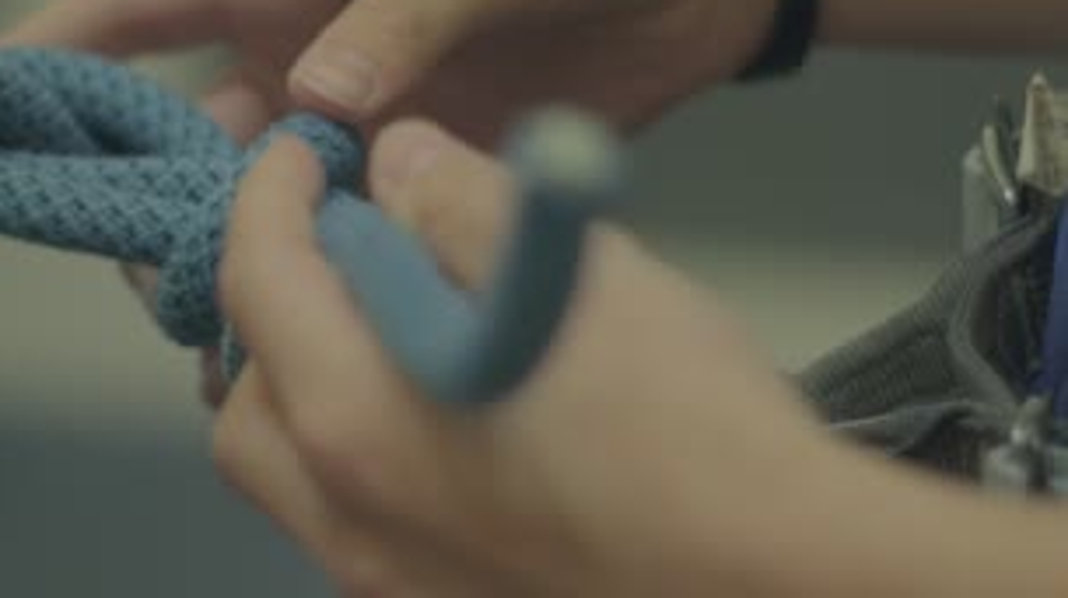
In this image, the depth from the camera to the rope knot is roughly 52.7 centimeters.
